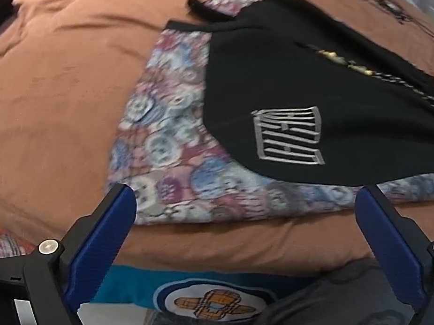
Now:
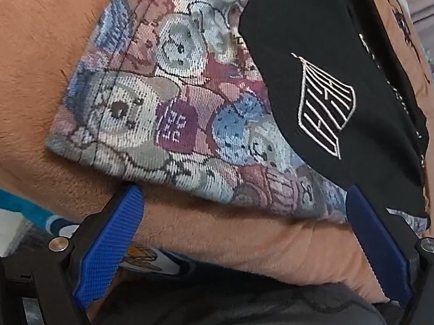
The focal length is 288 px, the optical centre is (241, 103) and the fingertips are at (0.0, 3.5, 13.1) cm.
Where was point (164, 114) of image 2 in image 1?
[160, 188]
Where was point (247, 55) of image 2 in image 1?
[205, 134]
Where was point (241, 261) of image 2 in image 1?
[250, 258]
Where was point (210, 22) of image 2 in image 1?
[177, 126]
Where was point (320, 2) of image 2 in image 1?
[266, 58]
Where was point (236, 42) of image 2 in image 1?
[198, 129]
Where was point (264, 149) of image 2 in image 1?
[235, 184]
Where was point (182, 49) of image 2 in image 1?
[163, 150]
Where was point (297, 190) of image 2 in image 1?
[266, 199]
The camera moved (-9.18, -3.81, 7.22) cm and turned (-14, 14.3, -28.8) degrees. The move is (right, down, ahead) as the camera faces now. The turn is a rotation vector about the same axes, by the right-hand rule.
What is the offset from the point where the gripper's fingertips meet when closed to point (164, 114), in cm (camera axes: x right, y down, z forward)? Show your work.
Same point in image 1: (160, 188)
Lens distortion: too large to triangulate
Depth by eye ≈ 11.9 cm
Right of the camera = (x - centre x) * depth / focal length = (164 - 241) * 11.9 / 288 = -3.2 cm
Down from the camera = (y - centre y) * depth / focal length = (114 - 103) * 11.9 / 288 = 0.5 cm
From the fingertips = (right, down, depth) - fingertips = (-3.2, 0.5, 11.9) - (0.0, 3.5, 13.1) = (-3.2, -3.0, -1.2) cm
Between the fingers? no
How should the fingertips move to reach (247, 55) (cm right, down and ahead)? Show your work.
Same point in image 1: (205, 134)
Lens distortion: small
With the camera's turn undone = (205, 134) rotated by (14, -14.3, 28.8) degrees = (136, 24)
Shift in x = 136 - 247 = -111 px
Pixels from centre = 136 - 241 = -105 px
Depth = (focal length * move right - pixels from centre * move ahead) / shift = (288 * (-9.18) - (-105) * 7.22) / (-111) = (-2643.84 - (-758.1)) / (-111) = -1885.74 / (-111) = 17.0 cm
Right of the camera = (x - centre x) * depth / focal length = (247 - 241) * 17.0 / 288 = 0.4 cm
Down from the camera = (y - centre y) * depth / focal length = (55 - 103) * 17.0 / 288 = -2.8 cm
From the fingertips = (right, down, depth) - fingertips = (0.4, -2.8, 17.0) - (0.0, 3.5, 13.1) = (0.4, -6.3, 3.9) cm
Between the fingers? no
